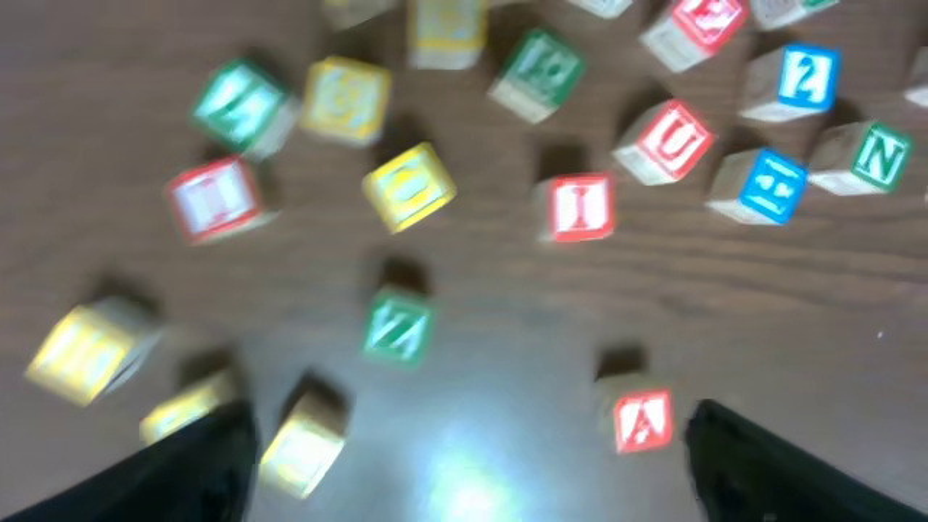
In image terms, the vertical direction the yellow wooden cube near (408, 187) must move to reach the block near (532, 86) is up.
To sit at the horizontal centre of the frame, the blue-faced cube near (790, 92) should move left.
Since the block near (532, 86) won't move, the blue-faced cube near (790, 92) must go to the left in the image to meet it.
The blue-faced cube near (790, 92) lies, in relation to the yellow wooden cube near (408, 187), on the right side of it in the image.
Looking at the image, the blue-faced cube near (790, 92) is positioned relative to the yellow wooden cube near (408, 187) in this vertical direction: up.
